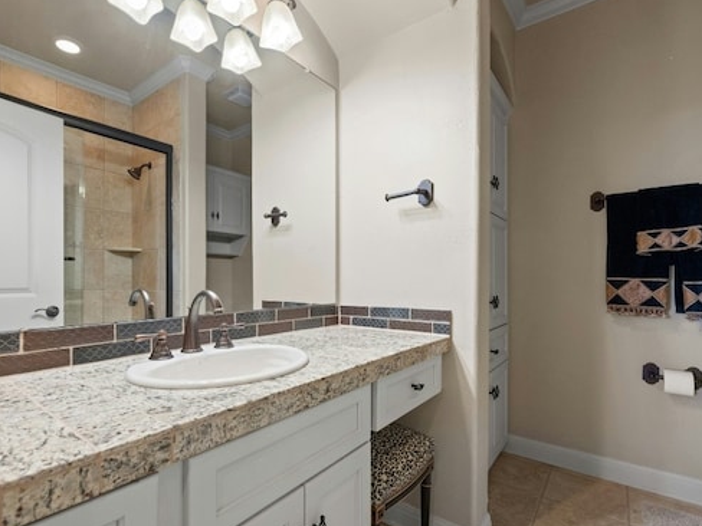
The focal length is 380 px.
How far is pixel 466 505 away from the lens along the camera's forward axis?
1402 millimetres

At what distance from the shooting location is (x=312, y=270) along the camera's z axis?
165 centimetres

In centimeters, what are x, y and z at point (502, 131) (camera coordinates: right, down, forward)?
(85, -75, 226)

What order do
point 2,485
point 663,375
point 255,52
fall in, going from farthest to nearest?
point 663,375 → point 255,52 → point 2,485

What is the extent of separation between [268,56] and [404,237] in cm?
92

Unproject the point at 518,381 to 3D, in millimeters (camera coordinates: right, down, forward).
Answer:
(975, 705, 2291)

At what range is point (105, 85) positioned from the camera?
993 mm

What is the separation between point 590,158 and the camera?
2143 mm

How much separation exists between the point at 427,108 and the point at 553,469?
1.98 metres

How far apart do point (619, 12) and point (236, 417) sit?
8.76ft

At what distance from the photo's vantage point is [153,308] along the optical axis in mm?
1064

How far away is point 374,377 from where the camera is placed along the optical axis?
3.25 feet

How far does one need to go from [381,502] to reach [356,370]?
482mm

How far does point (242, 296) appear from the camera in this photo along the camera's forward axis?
54.2 inches

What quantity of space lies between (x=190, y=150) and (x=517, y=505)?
6.71 feet

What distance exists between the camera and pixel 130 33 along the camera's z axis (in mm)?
1070

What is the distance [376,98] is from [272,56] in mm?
460

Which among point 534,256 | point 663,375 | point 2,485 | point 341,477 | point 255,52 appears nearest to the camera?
point 2,485

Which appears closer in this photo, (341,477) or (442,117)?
(341,477)

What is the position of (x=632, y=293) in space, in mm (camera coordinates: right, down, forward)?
(1364, 156, 1966)

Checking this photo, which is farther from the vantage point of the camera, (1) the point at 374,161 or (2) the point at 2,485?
(1) the point at 374,161

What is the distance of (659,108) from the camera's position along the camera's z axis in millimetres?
1989

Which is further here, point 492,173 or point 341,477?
point 492,173
